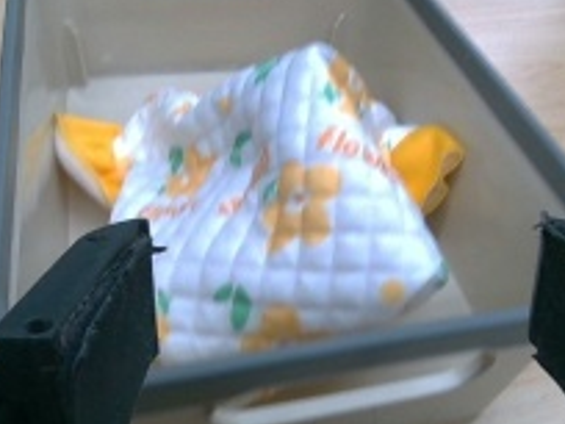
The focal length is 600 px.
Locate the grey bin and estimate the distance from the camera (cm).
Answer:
(469, 87), 26.4 cm

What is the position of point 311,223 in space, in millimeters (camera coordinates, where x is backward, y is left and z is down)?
(-182, -9, 3)

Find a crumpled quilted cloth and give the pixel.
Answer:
[278, 206]

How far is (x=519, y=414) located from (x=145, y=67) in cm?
27.6

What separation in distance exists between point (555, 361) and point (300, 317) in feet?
0.313

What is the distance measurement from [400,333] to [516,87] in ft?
1.039

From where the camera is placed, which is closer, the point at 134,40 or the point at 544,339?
the point at 544,339

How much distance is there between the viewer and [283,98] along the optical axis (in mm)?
201

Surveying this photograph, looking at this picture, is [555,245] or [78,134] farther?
[78,134]

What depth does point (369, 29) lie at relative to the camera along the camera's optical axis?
1.151 feet

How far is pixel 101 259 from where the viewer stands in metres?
0.085

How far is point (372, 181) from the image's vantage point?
0.185 m

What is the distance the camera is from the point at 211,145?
0.241 metres

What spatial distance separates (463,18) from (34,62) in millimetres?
345

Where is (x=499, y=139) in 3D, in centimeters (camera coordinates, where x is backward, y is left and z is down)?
(-24.6, -8.9, -2.9)

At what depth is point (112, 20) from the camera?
0.342 metres

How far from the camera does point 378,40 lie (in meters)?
0.342

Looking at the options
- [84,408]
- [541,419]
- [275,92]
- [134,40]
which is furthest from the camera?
[134,40]

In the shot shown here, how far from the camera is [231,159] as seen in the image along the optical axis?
22.9 cm
